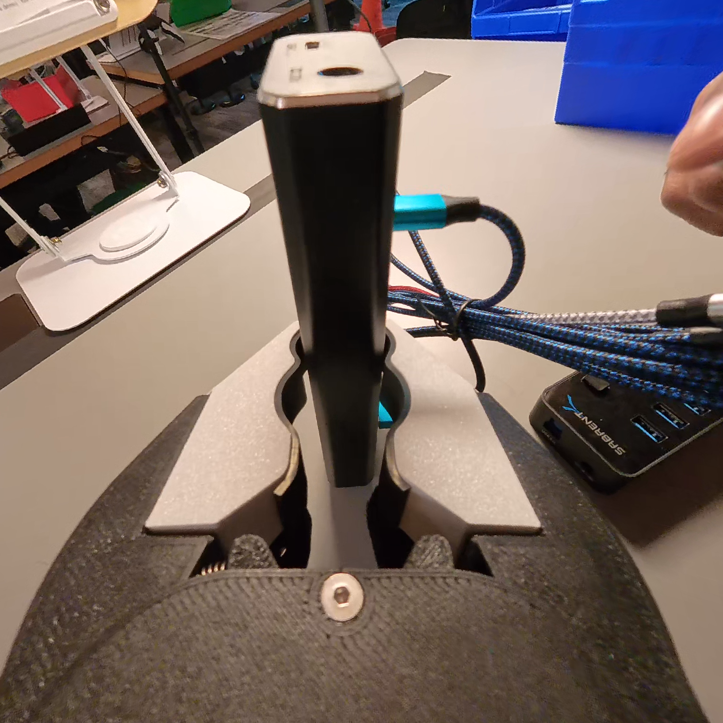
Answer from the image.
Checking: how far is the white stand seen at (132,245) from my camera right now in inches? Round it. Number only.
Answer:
13
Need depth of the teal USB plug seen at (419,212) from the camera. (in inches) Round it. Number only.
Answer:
3
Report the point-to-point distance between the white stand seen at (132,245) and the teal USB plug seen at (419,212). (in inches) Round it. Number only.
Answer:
14
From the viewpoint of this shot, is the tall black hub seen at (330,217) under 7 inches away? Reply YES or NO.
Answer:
YES
